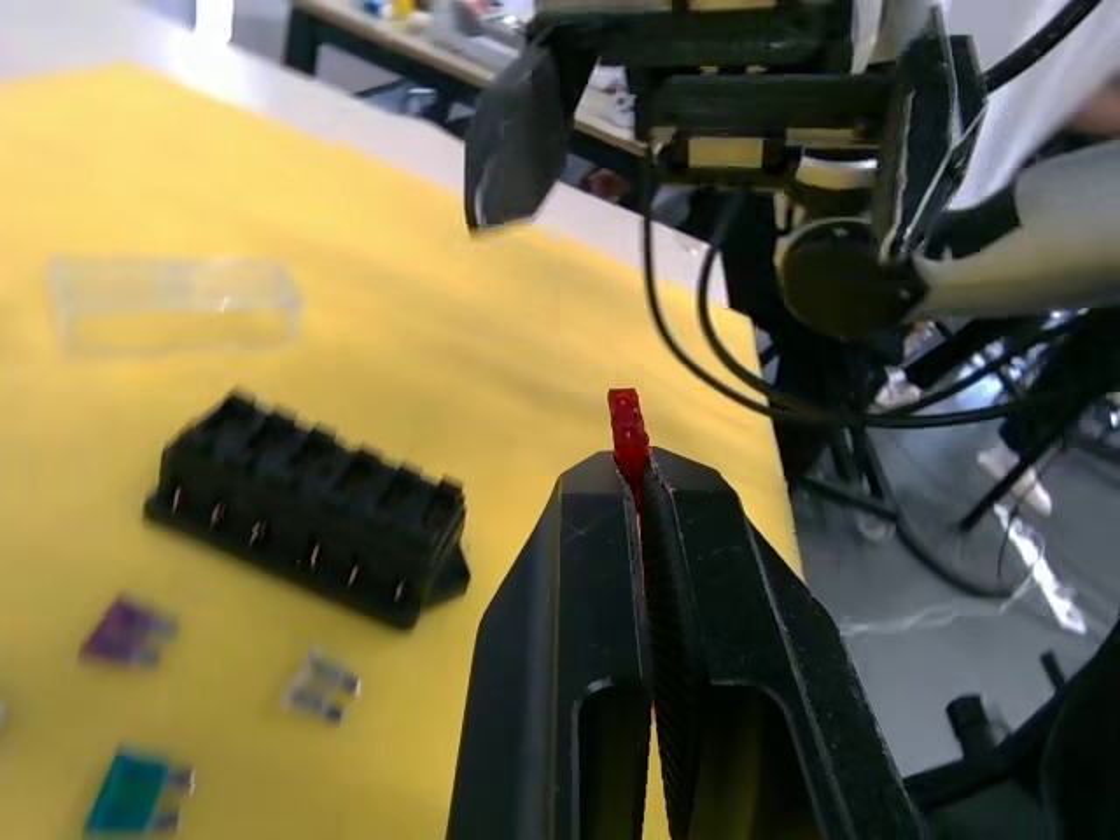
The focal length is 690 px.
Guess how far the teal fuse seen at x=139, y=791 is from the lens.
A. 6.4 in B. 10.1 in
A
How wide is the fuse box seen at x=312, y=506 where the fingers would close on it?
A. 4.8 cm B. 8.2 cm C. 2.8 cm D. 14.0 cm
A
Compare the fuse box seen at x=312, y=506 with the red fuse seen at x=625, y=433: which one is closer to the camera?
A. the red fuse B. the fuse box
A
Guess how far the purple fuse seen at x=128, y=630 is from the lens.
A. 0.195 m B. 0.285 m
A
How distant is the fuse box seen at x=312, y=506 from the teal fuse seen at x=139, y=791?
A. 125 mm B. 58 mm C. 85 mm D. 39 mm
C
